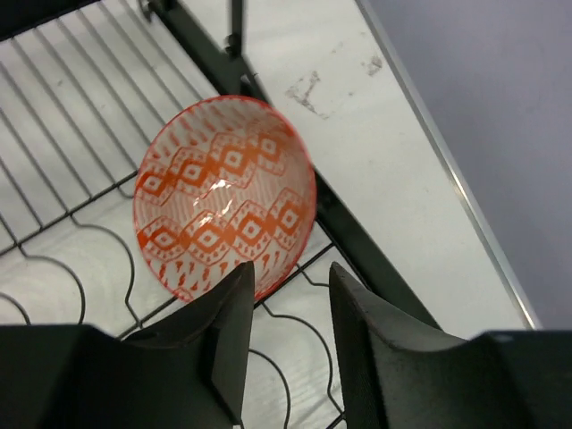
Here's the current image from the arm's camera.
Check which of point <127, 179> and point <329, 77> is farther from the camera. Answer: Point <329, 77>
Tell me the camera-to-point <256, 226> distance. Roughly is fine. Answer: 23 centimetres
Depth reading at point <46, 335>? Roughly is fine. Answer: 3 centimetres
